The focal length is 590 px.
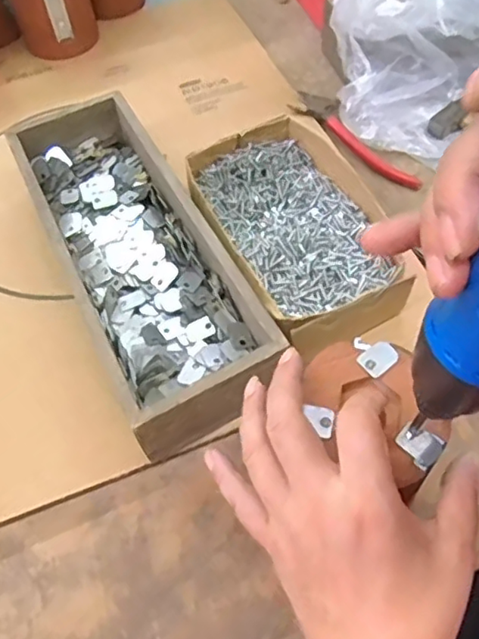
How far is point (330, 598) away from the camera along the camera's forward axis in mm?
249

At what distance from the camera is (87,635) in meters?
0.35

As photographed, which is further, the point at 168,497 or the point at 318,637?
the point at 168,497

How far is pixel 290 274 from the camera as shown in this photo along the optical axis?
41.1 cm

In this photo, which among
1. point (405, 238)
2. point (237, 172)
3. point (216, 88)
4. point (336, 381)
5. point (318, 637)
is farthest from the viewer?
point (216, 88)

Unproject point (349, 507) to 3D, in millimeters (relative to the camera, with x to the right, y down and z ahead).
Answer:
(45, 76, 249)

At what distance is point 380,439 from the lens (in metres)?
0.26

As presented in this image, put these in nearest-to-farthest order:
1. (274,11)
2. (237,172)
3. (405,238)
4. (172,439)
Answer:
(405,238) < (172,439) < (237,172) < (274,11)

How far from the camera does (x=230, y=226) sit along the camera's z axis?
45.2 centimetres

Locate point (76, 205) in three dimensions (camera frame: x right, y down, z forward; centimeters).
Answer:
(-12.9, -9.0, 45.9)

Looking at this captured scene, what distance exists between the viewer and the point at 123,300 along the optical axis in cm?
41.7

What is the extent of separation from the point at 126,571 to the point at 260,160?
12.02 inches

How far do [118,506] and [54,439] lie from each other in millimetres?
62

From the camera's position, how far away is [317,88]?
572 mm

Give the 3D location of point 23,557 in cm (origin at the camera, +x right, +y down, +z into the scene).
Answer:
(-12.9, 14.0, 36.9)

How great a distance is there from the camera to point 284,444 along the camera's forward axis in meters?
0.27

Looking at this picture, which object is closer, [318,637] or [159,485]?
[318,637]

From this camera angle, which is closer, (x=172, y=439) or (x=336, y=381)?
(x=336, y=381)

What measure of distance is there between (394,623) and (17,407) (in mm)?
281

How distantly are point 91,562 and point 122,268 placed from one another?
0.19 metres

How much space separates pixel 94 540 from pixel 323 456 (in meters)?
0.18

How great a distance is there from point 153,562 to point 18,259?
0.25m

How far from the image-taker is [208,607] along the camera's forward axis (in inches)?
13.77
